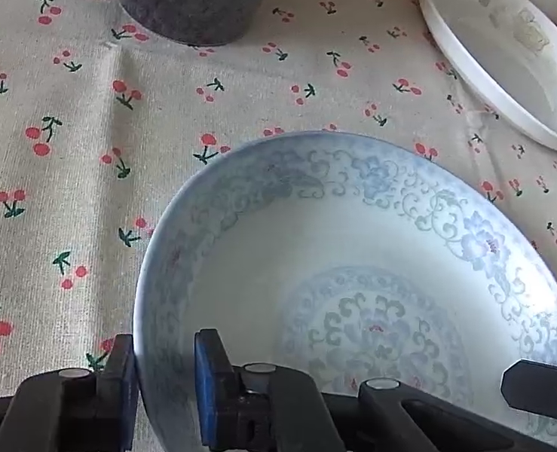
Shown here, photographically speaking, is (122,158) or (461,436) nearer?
(461,436)

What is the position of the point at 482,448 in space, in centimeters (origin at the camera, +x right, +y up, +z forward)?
(3.4, -3.5, 8.2)

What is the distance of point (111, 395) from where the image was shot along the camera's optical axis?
0.100 metres

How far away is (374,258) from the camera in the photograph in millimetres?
216

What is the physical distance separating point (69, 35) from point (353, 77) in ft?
0.482

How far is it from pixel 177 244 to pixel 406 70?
20.5 centimetres

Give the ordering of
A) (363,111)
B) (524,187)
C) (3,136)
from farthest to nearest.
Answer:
(524,187) > (363,111) > (3,136)

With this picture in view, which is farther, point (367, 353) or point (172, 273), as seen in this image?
point (367, 353)

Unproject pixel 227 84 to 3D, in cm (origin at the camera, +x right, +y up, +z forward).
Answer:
(-2.2, 6.5, 25.1)

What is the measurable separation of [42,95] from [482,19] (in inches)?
13.14

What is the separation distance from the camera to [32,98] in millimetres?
206

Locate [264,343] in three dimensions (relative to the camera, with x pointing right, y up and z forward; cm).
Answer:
(-0.4, -3.9, 18.3)

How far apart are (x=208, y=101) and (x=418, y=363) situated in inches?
5.57

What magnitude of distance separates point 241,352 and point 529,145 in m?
0.254

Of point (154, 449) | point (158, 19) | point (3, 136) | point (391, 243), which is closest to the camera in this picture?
point (154, 449)

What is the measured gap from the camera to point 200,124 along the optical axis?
23.4cm

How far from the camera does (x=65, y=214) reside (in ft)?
0.620

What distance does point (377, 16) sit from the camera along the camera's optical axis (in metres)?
0.331

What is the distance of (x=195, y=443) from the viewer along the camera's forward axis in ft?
0.452

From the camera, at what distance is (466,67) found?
0.998ft

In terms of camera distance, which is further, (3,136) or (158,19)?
(158,19)

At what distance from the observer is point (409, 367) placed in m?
0.199
